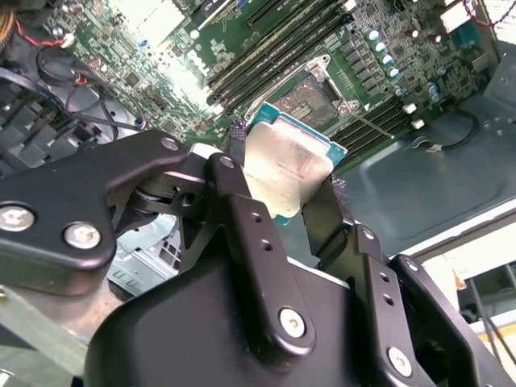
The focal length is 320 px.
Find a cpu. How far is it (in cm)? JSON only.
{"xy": [286, 169], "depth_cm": 14.5}
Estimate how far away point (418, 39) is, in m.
0.289
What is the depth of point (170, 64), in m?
0.309
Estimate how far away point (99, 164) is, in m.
0.083
